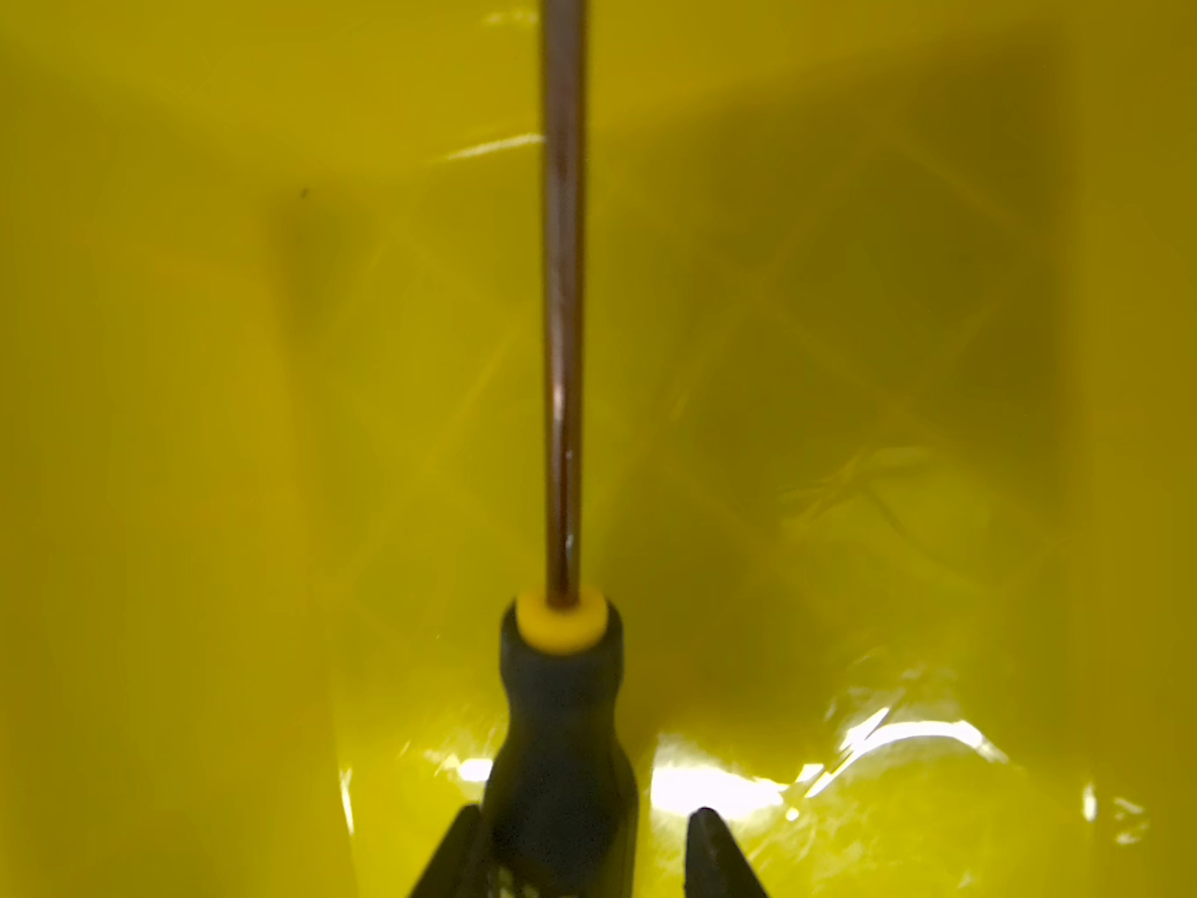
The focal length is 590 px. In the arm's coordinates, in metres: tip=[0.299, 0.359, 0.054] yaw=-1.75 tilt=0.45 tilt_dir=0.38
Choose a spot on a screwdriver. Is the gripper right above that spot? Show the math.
Screwdriver: at (560, 795)
Going straight down, the gripper lands at: (619, 832)
Error right in the image ≈ -0.005 m
Error up in the image ≈ 0.012 m
Image right, in the arm's axes = (cos(yaw), sin(yaw)) = (cos(-1.75), sin(-1.75)) = (-0.178, -0.984)
Image up, in the arm's axes = (-sin(yaw), cos(yaw)) = (0.984, -0.178)
Move = error right * image right + error up * image up = -0.005 * (-0.178, -0.984) + 0.012 * (0.984, -0.178) = (0.013, 0.003) m
Target = tip + move = (0.299, 0.359) + (0.013, 0.003) = (0.312, 0.362) m
Distance to move = sqrt(0.013^2 + 0.003^2) = 0.013 m
Lined up (within 0.02 m)? 0.013 < 0.02, so yes
